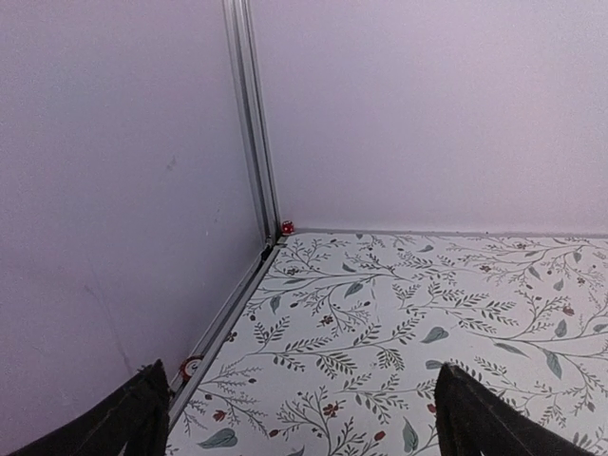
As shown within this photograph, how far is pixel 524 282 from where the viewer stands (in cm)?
33.8

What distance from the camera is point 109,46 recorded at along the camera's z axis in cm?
23.0

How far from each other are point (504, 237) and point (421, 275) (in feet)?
0.575

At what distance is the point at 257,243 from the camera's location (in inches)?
21.39

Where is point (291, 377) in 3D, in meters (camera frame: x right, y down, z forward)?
(-0.009, 0.144, 0.279)

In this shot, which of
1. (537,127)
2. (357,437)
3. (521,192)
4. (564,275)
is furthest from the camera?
(521,192)

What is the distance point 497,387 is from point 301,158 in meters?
0.419

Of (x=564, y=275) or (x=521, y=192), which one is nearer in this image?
(x=564, y=275)

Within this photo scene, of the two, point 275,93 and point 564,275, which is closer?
point 564,275

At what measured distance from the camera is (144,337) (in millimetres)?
296

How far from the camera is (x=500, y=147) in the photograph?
16.30 inches

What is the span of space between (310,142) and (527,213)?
37.8 cm

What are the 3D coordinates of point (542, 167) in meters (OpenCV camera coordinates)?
(0.377, -0.087, 0.403)

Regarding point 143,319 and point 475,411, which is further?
point 143,319

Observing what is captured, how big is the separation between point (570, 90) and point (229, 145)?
525 millimetres

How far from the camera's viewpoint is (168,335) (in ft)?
1.085

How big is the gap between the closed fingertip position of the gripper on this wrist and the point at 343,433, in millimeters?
174

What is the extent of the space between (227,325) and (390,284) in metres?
0.203

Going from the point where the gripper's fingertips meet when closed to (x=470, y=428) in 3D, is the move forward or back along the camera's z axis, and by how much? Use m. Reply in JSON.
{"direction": "back", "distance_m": 0.022}

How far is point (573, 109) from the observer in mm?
347

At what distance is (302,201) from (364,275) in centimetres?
19.2

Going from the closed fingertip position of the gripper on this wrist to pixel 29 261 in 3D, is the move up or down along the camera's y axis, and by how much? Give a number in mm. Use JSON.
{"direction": "up", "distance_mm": 24}

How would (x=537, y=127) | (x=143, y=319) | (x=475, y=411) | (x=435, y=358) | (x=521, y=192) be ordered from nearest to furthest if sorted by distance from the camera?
(x=475, y=411), (x=435, y=358), (x=143, y=319), (x=537, y=127), (x=521, y=192)

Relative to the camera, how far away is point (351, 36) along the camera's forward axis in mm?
405

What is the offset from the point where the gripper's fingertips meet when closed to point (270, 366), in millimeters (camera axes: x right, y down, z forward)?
(-30, 87, 201)

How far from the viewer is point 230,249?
1.517 ft

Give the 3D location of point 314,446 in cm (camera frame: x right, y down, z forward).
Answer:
(1.1, 17.3, 21.2)
